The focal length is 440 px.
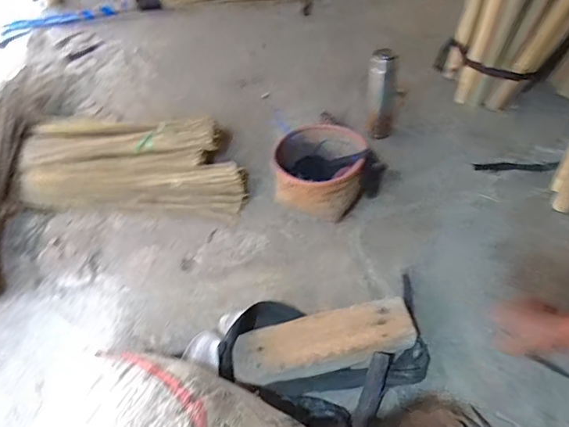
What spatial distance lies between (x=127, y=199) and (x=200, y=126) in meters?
0.250

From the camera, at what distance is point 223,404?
1.918 feet

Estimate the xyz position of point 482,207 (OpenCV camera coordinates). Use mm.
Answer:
(461, -14, 998)

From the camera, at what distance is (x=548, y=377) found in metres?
0.697

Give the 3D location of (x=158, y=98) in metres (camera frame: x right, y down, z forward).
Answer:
(-0.419, -0.382, 1.488)

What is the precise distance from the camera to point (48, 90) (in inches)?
60.11

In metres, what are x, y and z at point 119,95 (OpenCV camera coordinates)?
(-0.531, -0.383, 1.452)

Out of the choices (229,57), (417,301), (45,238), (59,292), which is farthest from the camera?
(229,57)

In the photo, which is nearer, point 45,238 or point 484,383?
point 484,383

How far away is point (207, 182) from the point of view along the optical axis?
1.064 m

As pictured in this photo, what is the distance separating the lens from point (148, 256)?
0.988 m

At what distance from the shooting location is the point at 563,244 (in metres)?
0.902

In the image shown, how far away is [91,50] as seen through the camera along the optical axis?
73.66 inches

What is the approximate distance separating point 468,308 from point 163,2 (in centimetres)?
207.5

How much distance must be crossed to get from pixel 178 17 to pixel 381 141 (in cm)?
103.3

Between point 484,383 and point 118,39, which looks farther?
point 118,39

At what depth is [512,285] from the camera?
83.3 centimetres

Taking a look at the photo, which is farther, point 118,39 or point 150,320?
point 118,39

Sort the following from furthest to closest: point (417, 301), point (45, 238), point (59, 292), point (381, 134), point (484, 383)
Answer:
point (381, 134), point (45, 238), point (59, 292), point (417, 301), point (484, 383)

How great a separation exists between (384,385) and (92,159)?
0.914 metres

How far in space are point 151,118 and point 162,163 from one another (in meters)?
0.372

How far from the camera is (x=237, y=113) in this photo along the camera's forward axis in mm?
1458

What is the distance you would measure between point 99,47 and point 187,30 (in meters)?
0.435
